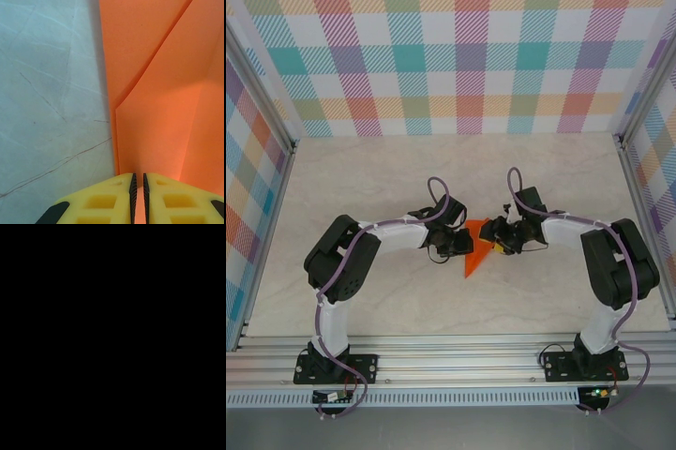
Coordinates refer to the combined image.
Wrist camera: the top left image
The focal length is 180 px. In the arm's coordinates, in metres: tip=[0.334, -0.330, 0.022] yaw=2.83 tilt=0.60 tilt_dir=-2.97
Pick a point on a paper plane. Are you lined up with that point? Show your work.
Paper plane: at (178, 93)
Where the gripper would land, going straight down: (136, 179)
Error right in the picture ~ 0.024 m
Error up in the picture ~ 0.043 m
Picture right, in the arm's axes = (cos(yaw), sin(yaw)) = (cos(2.83), sin(2.83)) = (-0.952, 0.307)
Picture up, in the arm's axes = (-sin(yaw), cos(yaw)) = (-0.307, -0.952)
Move = error right * picture right + error up * picture up = 0.024 * (-0.952, 0.307) + 0.043 * (-0.307, -0.952) = (-0.036, -0.034) m
Goal = tip + move = (0.334, -0.330) + (-0.036, -0.034) = (0.298, -0.364) m
Length of the move = sqrt((-0.036)**2 + (-0.034)**2) = 0.050 m
Lined up (within 0.02 m)? 0.050 >= 0.02, so no
